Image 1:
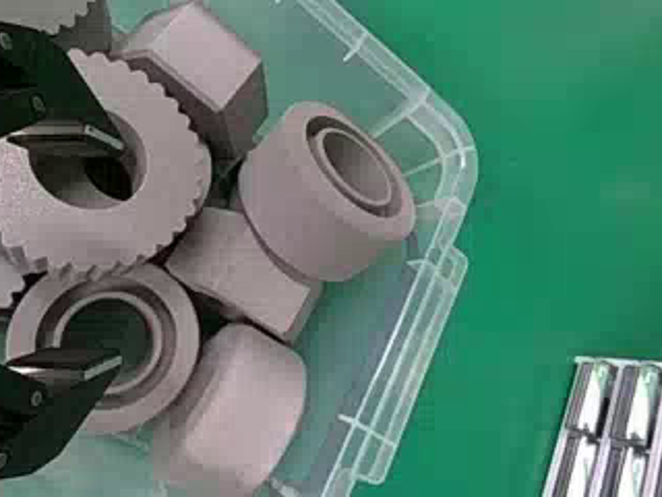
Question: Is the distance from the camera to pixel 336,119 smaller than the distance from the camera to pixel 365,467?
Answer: no

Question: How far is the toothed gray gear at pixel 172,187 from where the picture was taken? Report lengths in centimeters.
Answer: around 23.0 centimetres

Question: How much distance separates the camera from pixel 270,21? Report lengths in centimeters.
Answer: around 25.5 centimetres

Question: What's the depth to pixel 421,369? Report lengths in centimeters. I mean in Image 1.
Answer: around 23.8 centimetres

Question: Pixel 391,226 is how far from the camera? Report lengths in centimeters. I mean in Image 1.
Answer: around 24.5 centimetres

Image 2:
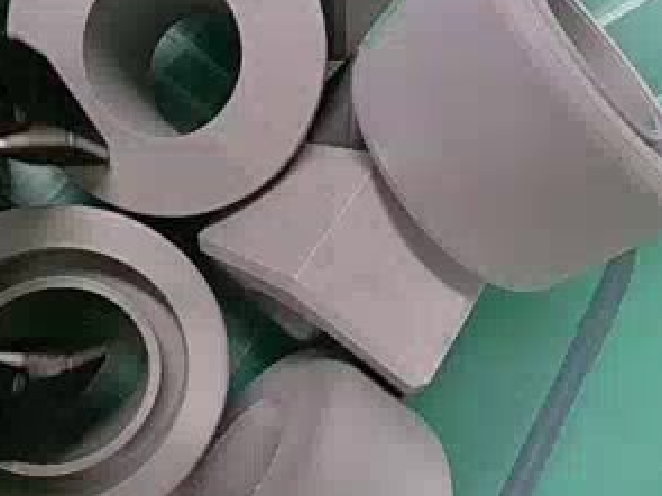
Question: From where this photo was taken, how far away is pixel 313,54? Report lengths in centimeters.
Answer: around 16.7 centimetres

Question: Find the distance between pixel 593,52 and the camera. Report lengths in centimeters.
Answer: around 15.8 centimetres

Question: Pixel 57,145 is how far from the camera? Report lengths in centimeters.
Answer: around 14.5 centimetres

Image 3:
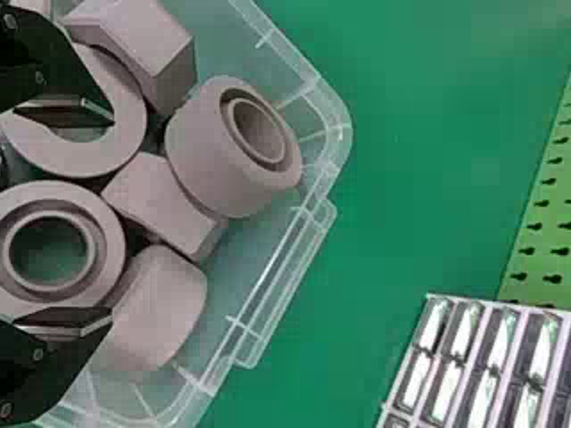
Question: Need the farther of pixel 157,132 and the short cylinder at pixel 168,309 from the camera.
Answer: pixel 157,132

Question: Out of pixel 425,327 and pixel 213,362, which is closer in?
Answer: pixel 213,362

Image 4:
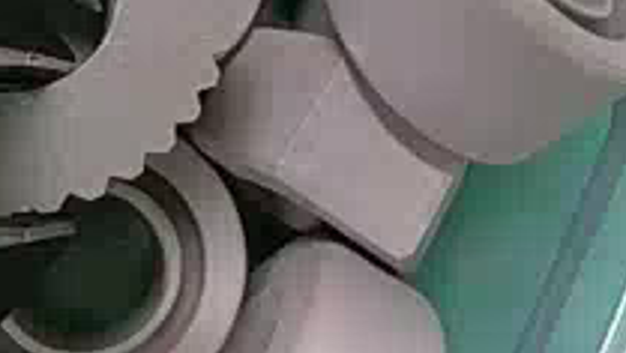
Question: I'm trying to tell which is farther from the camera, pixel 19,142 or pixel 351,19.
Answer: pixel 351,19

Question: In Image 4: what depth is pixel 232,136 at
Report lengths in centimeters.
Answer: around 20.3 centimetres

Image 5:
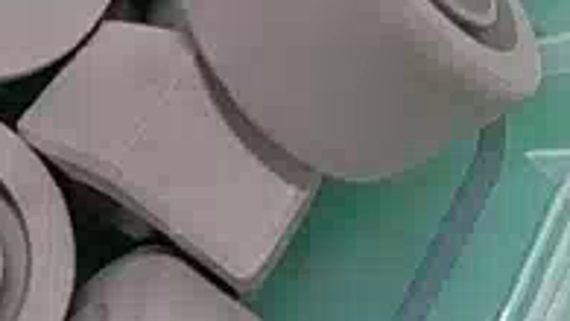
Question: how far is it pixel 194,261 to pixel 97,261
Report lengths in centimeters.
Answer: around 5.3 centimetres

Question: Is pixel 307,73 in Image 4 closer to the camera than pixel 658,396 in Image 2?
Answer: no

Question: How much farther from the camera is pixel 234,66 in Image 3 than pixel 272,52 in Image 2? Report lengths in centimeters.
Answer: 14.6 centimetres

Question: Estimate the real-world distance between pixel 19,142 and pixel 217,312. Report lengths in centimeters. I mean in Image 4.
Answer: around 9.0 centimetres

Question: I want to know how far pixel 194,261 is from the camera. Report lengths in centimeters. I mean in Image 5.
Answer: around 19.1 centimetres

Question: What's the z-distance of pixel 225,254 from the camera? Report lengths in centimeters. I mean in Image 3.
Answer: around 31.9 centimetres

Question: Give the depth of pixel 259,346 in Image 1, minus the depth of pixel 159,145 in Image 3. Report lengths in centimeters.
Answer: -9.8 centimetres

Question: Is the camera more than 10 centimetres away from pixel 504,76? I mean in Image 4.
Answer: yes

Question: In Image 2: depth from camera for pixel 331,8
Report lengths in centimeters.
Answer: around 17.5 centimetres

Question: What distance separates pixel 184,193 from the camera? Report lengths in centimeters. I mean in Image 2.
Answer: around 17.4 centimetres

